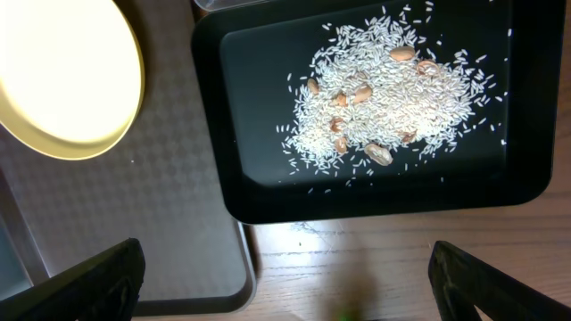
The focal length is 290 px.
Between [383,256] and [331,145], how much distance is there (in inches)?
5.32

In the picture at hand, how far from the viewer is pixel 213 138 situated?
26.8 cm

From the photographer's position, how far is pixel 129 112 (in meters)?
0.298

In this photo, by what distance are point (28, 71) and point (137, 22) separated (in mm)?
137

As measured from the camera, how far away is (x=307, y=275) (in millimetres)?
329

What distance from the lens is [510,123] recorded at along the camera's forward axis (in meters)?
0.252

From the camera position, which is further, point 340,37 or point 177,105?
point 177,105

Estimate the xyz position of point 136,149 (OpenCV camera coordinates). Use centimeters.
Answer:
(-15.8, -1.1, 31.1)

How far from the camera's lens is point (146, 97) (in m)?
0.293

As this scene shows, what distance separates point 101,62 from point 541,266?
486mm

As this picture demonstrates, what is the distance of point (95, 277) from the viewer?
0.073 m

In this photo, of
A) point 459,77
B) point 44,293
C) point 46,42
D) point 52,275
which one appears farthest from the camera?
point 52,275

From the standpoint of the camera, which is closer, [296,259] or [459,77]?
[459,77]

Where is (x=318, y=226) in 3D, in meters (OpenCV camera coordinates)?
(0.038, 0.073, 0.310)

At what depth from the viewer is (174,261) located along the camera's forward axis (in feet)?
1.128

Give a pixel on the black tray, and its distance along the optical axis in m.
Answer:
(251, 134), 0.290 m

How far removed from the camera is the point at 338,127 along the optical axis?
27.3 cm

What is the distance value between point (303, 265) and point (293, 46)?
0.757 feet
